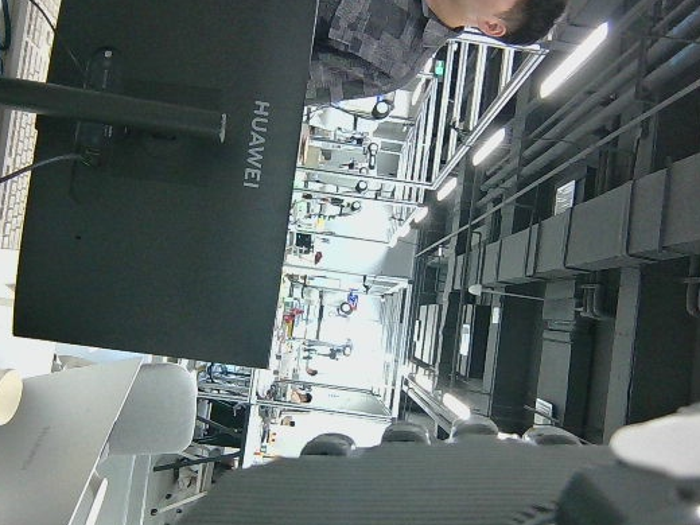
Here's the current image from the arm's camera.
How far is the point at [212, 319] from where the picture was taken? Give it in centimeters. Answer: 74.5
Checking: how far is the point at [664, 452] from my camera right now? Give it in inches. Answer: 3.3
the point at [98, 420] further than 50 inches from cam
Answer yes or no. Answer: No
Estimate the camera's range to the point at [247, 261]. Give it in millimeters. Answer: 744
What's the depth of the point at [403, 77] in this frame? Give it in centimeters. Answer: 135.4
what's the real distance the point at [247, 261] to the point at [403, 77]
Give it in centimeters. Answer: 76.6
